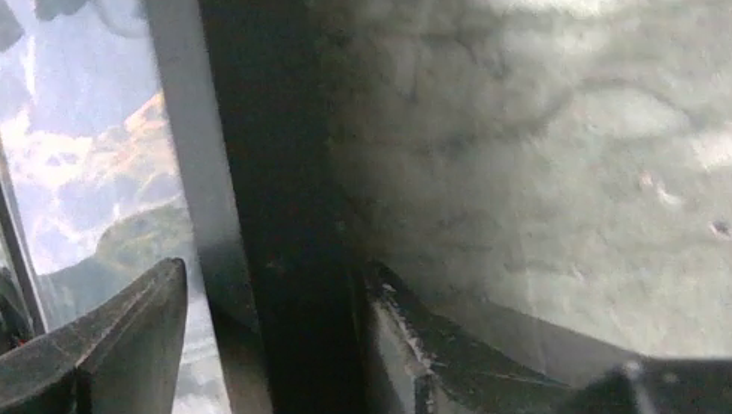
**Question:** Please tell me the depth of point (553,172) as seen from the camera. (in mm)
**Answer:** About 109mm from the camera.

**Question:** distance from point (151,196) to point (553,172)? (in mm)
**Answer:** Close to 149mm.

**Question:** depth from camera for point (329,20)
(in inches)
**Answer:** Roughly 5.3in.

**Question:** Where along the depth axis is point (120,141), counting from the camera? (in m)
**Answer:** Around 0.222m.

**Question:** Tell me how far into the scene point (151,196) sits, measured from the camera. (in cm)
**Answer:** Its depth is about 21.7cm.

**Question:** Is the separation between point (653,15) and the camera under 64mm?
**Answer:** no

